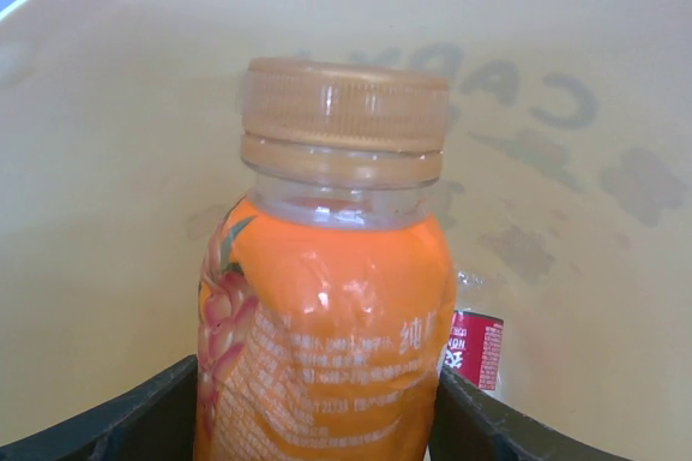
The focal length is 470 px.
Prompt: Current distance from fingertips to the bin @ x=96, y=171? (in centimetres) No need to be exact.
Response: about 8 cm

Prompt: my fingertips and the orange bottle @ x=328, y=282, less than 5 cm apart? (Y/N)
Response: N

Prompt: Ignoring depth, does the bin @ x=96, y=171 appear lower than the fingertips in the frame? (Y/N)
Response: N

